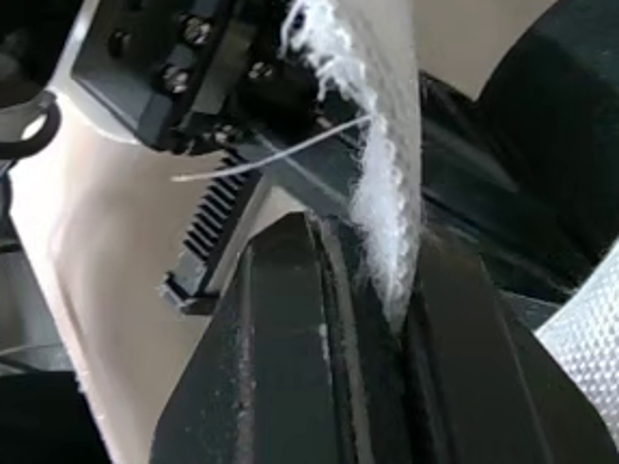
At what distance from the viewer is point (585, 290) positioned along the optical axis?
0.373 feet

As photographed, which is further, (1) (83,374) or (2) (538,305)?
(1) (83,374)

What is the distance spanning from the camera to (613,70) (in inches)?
5.55

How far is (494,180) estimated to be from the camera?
14.0 centimetres

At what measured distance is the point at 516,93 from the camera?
0.154 m

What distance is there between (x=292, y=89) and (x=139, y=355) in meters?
0.185

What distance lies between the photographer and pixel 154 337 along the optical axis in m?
0.311

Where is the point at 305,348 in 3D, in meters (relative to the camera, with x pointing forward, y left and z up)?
(0.066, 0.000, -0.009)

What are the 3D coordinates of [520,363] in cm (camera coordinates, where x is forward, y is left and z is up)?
(6.9, -1.7, -1.0)

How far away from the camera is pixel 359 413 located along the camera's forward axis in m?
0.064

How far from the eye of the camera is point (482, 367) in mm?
68

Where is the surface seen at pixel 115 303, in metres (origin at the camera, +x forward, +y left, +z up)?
(0.339, 0.078, -0.028)

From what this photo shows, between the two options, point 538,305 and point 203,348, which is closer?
point 203,348

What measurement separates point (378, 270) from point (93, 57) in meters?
0.102

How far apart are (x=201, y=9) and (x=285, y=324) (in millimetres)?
93

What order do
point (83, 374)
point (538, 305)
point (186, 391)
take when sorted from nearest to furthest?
point (186, 391), point (538, 305), point (83, 374)

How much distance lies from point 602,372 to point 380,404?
0.163 ft

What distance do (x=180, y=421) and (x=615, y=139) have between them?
100 millimetres

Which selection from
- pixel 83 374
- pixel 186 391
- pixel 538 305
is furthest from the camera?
pixel 83 374

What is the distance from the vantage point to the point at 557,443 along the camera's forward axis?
0.211 ft

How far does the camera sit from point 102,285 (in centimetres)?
35.1

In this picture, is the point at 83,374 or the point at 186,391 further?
the point at 83,374
